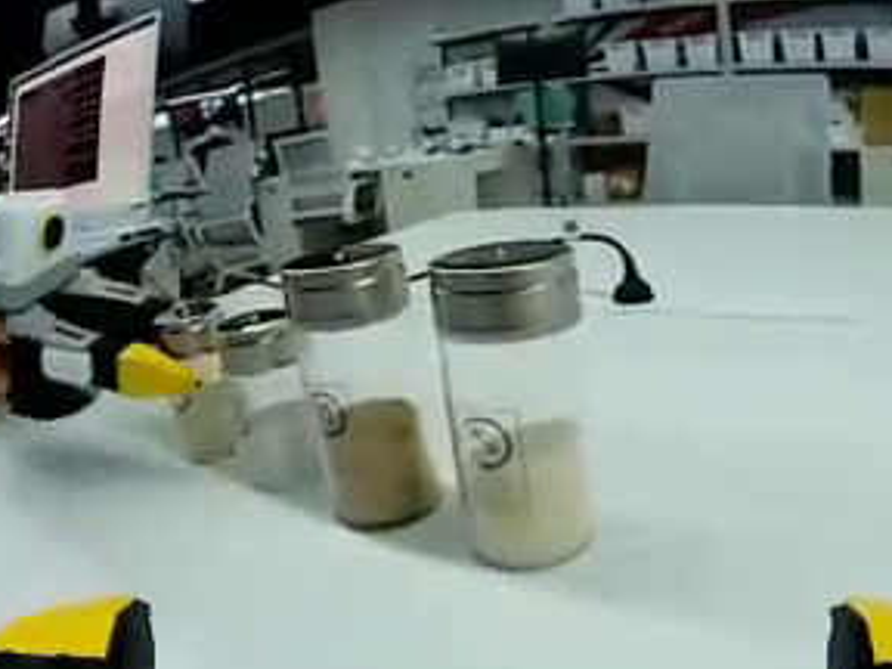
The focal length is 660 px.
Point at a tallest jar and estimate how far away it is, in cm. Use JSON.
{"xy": [360, 357], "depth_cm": 26.4}
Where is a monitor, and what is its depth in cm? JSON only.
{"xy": [78, 140], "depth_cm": 65.9}
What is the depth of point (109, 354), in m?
0.323
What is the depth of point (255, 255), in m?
3.384
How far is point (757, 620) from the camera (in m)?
0.200
